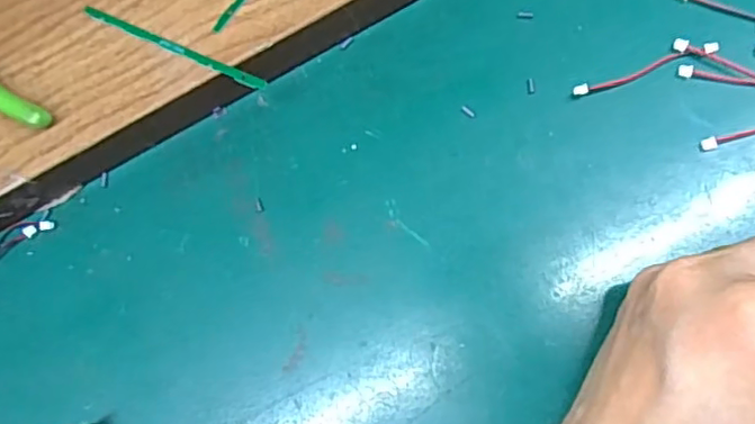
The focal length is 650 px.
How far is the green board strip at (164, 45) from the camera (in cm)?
26.3
